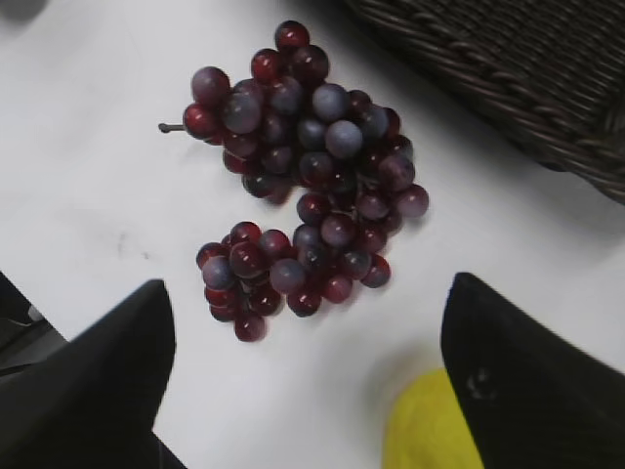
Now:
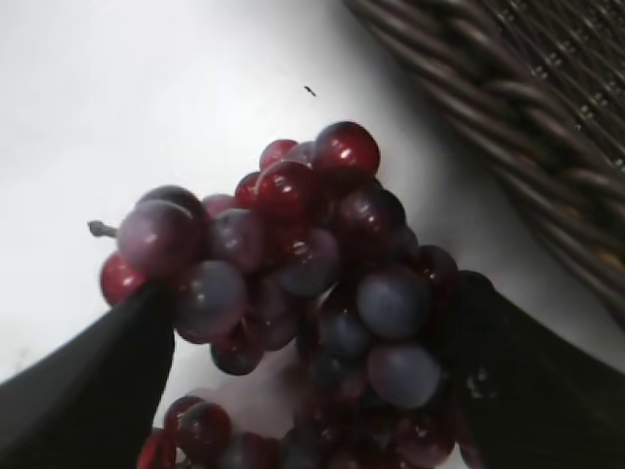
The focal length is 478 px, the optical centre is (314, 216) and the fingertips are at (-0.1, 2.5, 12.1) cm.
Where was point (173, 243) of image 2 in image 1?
[218, 82]
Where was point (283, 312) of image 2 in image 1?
[280, 134]
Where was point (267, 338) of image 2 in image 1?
[275, 164]
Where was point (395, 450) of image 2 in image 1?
[359, 219]
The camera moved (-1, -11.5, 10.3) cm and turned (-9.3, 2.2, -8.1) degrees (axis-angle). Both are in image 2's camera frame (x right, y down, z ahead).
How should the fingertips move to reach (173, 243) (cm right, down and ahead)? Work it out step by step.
Match in image 1: (218, 82)
Lens distortion: small
Without the rotation = (218, 82) rotated by (9.3, -2.2, 8.1) degrees = (219, -23)
Shift in y = -23 - 243 = -266 px
Pixels from centre = -23 - 216 = -239 px
Depth = (focal length * move down - pixels from centre * move ahead) / shift = (478 * (-11.5) - (-239) * 10.3) / (-266) = (-5497 - (-2461.7)) / (-266) = -3035.3 / (-266) = 11.4 cm
Right of the camera = (x - centre x) * depth / focal length = (173 - 314) * 11.4 / 478 = -3.4 cm
Down from the camera = (y - centre y) * depth / focal length = (243 - 216) * 11.4 / 478 = 0.6 cm
Offset = (right, down, depth) - fingertips = (-3.4, 0.6, 11.4) - (-0.1, 2.5, 12.1) = (-3.3, -1.9, -0.7) cm
Would closing now pinch that exact spot? no
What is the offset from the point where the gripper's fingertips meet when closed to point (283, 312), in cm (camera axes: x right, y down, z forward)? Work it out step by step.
Match in image 1: (280, 134)
Lens distortion: small
Without the rotation = (280, 134) rotated by (9.3, -2.2, 8.1) degrees = (278, 45)
Shift in y = 45 - 312 = -267 px
Pixels from centre = 45 - 216 = -171 px
Depth = (focal length * move down - pixels from centre * move ahead) / shift = (478 * (-11.5) - (-171) * 10.3) / (-267) = (-5497 - (-1761.3)) / (-267) = -3735.7 / (-267) = 14.0 cm
Right of the camera = (x - centre x) * depth / focal length = (283 - 314) * 14.0 / 478 = -0.9 cm
Down from the camera = (y - centre y) * depth / focal length = (312 - 216) * 14.0 / 478 = 2.8 cm
Offset = (right, down, depth) - fingertips = (-0.9, 2.8, 14.0) - (-0.1, 2.5, 12.1) = (-0.8, 0.3, 1.9) cm
Would closing now pinch that exact spot? no
